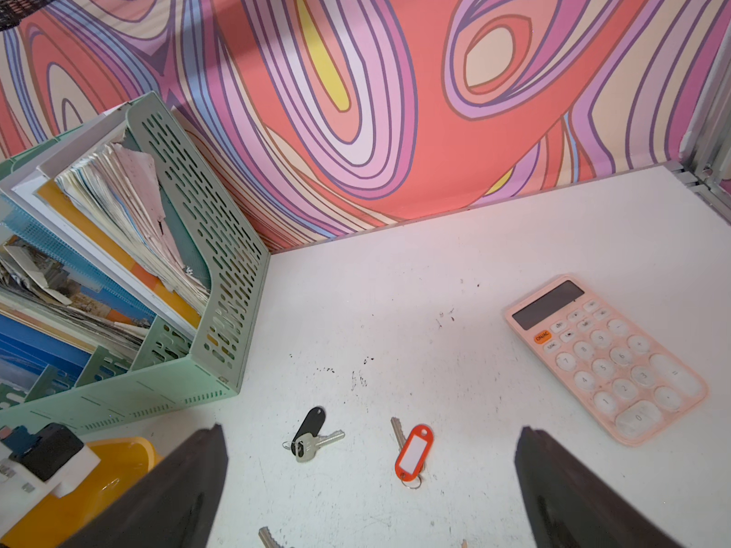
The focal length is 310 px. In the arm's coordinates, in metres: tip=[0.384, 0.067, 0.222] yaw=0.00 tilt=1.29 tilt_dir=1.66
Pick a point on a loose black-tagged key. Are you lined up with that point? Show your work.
Loose black-tagged key: pixel (309, 426)
Where the gripper would land if lowered straight down: below the image
Gap right in the image ≈ -0.140 m
Gap up in the image ≈ 0.102 m
Image right, in the arm's axes = (cos(yaw), sin(yaw)) = (cos(0.00), sin(0.00)) = (1.000, 0.000)
Image up, in the arm's axes = (-sin(yaw), cos(yaw)) = (0.000, 1.000)
Move = gap right × image right + gap up × image up = -0.140 × (1.000, 0.000) + 0.102 × (0.000, 1.000) = (-0.140, 0.102) m
Target = tip + move = (0.384, 0.067) + (-0.140, 0.102) = (0.244, 0.169) m
Distance to move = √((-0.140)² + 0.102²) = 0.173 m
Lined up (within 0.02 m)? 0.173 ≥ 0.02, so no
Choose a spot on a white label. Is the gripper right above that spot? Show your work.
White label: pixel (414, 453)
Where the gripper would land if lowered straight down: below the image
Gap right in the image ≈ -0.026 m
Gap up in the image ≈ 0.067 m
Image right, in the arm's axes = (cos(yaw), sin(yaw)) = (cos(0.00), sin(0.00)) = (1.000, 0.000)
Image up, in the arm's axes = (-sin(yaw), cos(yaw)) = (0.000, 1.000)
Move = gap right × image right + gap up × image up = -0.026 × (1.000, 0.000) + 0.067 × (0.000, 1.000) = (-0.026, 0.067) m
Target = tip + move = (0.384, 0.067) + (-0.026, 0.067) = (0.358, 0.134) m
Distance to move = √((-0.026)² + 0.067²) = 0.072 m
Lined up (within 0.02 m)? 0.072 ≥ 0.02, so no
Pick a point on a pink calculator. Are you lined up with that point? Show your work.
Pink calculator: pixel (606, 361)
Where the gripper would land if lowered straight down: below the image
Gap right in the image ≈ 0.158 m
Gap up in the image ≈ 0.118 m
Image right, in the arm's axes = (cos(yaw), sin(yaw)) = (cos(0.00), sin(0.00)) = (1.000, 0.000)
Image up, in the arm's axes = (-sin(yaw), cos(yaw)) = (0.000, 1.000)
Move = gap right × image right + gap up × image up = 0.158 × (1.000, 0.000) + 0.118 × (0.000, 1.000) = (0.158, 0.118) m
Target = tip + move = (0.384, 0.067) + (0.158, 0.118) = (0.542, 0.185) m
Distance to move = √(0.158² + 0.118²) = 0.197 m
Lined up (within 0.02 m)? 0.197 ≥ 0.02, so no
